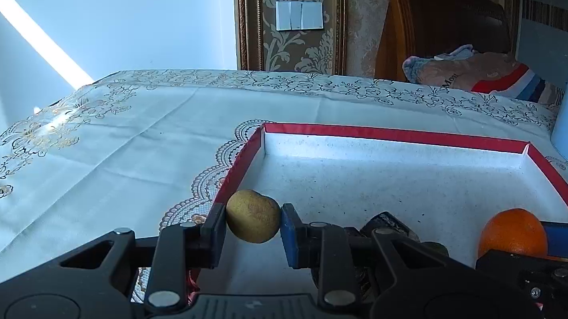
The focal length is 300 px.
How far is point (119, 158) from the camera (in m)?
0.307
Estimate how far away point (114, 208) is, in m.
0.233
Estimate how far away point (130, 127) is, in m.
0.378
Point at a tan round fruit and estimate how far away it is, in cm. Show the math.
Position in the image: (252, 214)
Endpoints: (242, 239), (261, 195)
Size in pixels = sqrt((261 - 242)**2 + (239 - 195)**2) = 48 px
Real size ~ 2.4 cm
Depth = focal length * real size / size in pixels = 300 * 2.4 / 48 = 15.0 cm
